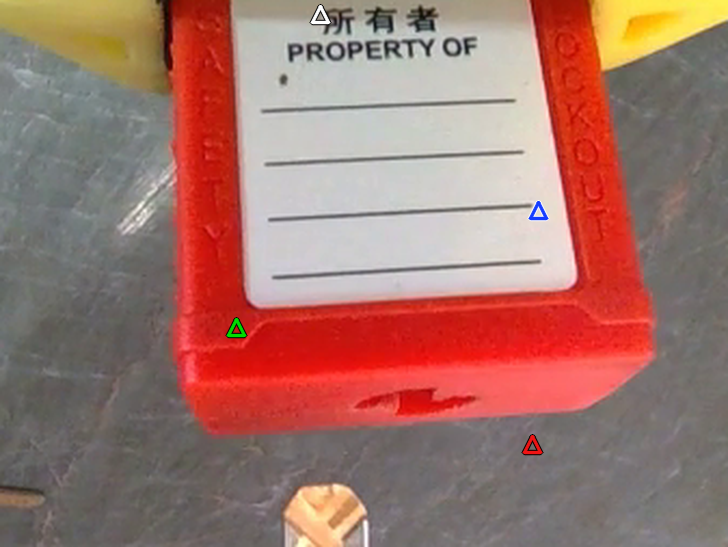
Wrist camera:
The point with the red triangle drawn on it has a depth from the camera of 407 millimetres.
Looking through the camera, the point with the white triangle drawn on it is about 77 millimetres away.
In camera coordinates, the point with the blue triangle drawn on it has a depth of 73 millimetres.
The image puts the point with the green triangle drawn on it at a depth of 68 millimetres.
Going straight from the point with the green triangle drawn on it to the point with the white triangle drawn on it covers 29 millimetres.
